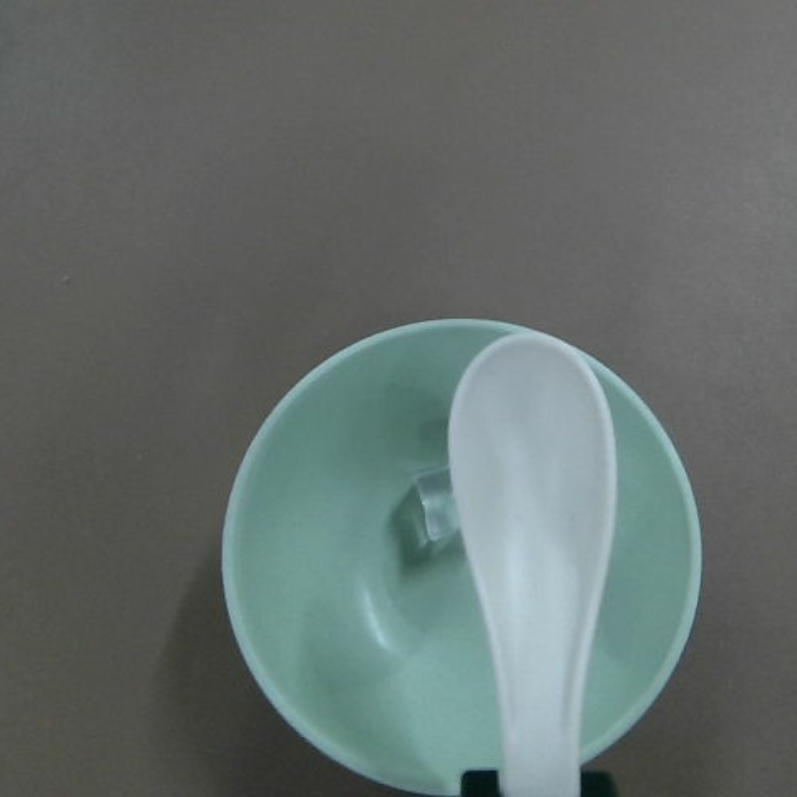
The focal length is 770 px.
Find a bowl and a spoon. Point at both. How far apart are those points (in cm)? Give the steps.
Bowl: pixel (278, 547), depth: about 23.9 cm
Spoon: pixel (532, 533), depth: about 17.8 cm
Difference in the image plane: about 7.6 cm
Depth difference = 23.9 - 17.8 = 6.1 cm
Total distance = sqrt(difference in the image plane^2 + depth difference^2) = sqrt(7.6^2 + 6.1^2) = 9.7 cm
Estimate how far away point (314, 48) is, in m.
0.35
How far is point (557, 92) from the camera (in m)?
0.35
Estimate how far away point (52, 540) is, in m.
0.27
